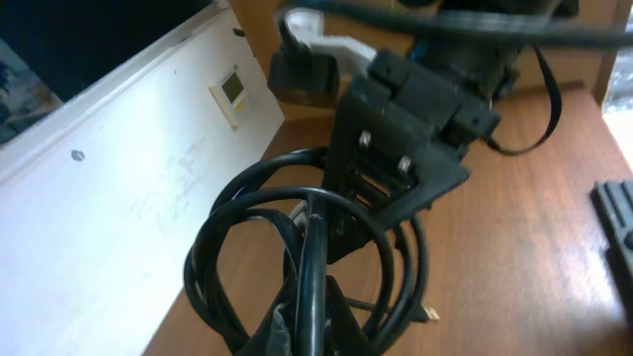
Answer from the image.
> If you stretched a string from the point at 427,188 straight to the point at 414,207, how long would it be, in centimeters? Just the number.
1.0
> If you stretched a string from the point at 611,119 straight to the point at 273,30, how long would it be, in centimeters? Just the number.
81.1
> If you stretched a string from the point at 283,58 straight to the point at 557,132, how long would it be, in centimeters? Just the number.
68.6
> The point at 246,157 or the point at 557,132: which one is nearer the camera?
point at 557,132
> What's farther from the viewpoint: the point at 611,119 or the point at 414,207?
point at 611,119
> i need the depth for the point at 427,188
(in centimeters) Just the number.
14.2
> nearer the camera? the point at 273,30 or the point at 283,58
point at 283,58
